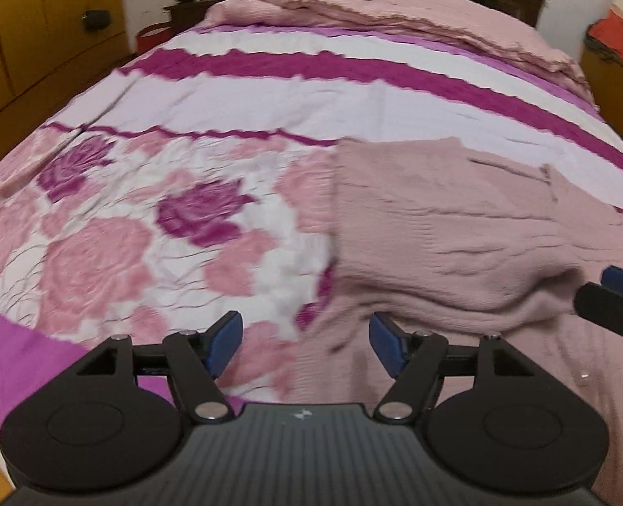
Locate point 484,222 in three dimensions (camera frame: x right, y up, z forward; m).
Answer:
(0.160, 0.027, 0.254)

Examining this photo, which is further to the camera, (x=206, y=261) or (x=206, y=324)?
(x=206, y=261)

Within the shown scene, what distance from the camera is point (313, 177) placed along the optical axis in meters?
0.284

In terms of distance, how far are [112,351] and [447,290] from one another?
0.200m

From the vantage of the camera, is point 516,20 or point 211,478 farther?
point 516,20

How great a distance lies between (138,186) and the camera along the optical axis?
0.269 meters

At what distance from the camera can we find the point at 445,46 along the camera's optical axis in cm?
79.0

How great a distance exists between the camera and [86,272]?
7.94 inches

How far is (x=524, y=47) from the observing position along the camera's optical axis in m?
0.791

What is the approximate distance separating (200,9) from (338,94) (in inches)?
63.67

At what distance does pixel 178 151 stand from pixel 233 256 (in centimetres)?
17.3

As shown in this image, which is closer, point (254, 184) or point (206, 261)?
point (206, 261)

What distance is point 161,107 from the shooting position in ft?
1.244

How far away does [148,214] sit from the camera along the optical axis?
9.64 inches

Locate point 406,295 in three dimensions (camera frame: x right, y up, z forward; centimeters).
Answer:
(6.3, -2.9, 20.0)

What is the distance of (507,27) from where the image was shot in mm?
911

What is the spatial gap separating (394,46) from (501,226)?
70.8 cm

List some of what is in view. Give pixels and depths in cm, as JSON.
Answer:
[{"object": "dusty pink knitted garment", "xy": [450, 233], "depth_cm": 24.6}, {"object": "bedspread", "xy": [179, 216], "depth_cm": 24.5}]
